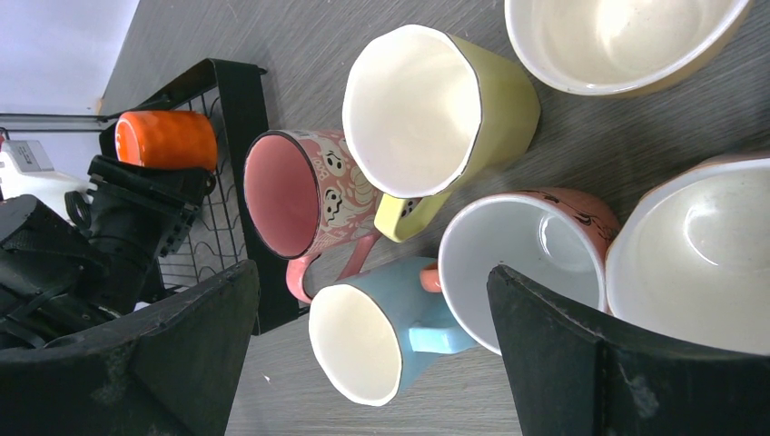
To pan the camera from the glossy pale pink ceramic mug at (311, 195) toward the orange mug at (164, 138), which way should it not turn, left or right? -> Right
When rendering a z-buffer whose values increase with distance from the camera, which has the larger value, the orange mug at (164, 138) or the glossy pale pink ceramic mug at (311, 195)? -> The orange mug
In a photo editor, should I drag the orange mug at (164, 138) left or right to bring it horizontally closer to the glossy pale pink ceramic mug at (311, 195)? -> Right
